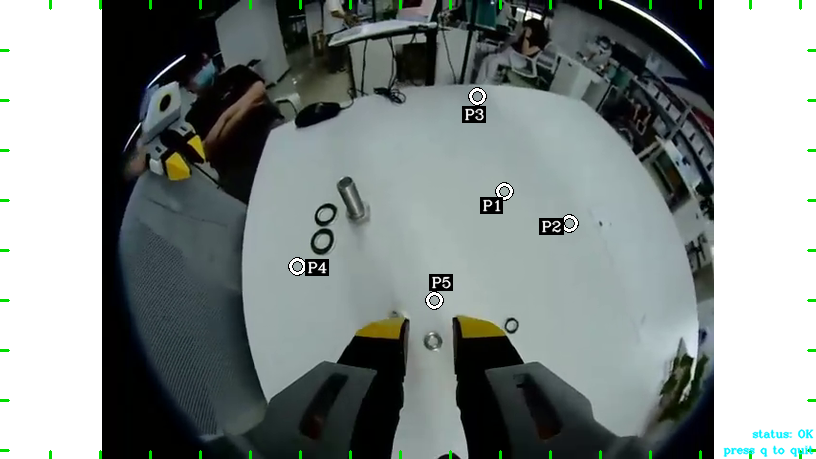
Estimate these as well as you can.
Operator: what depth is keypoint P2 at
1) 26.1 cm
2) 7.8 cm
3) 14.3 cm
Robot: 1) 26.1 cm
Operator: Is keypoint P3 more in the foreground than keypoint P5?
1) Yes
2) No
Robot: 2) No
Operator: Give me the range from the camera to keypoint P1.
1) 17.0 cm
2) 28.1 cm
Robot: 2) 28.1 cm
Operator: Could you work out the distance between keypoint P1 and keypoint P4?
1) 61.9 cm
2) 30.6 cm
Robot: 2) 30.6 cm
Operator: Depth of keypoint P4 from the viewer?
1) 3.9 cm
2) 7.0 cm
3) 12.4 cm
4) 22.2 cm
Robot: 4) 22.2 cm
